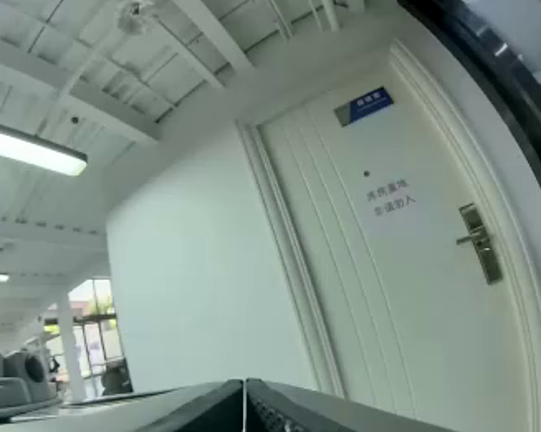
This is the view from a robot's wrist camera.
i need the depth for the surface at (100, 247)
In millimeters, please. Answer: 2933 mm, roughly.
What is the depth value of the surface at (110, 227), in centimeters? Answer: Somewhere near 182.7 cm.
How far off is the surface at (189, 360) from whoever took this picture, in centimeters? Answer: Somewhere near 123.2 cm.
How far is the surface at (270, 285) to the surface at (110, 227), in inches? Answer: The distance is about 59.5 in.
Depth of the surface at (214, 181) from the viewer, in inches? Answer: It's 57.0 in away.
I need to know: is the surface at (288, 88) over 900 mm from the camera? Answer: Yes
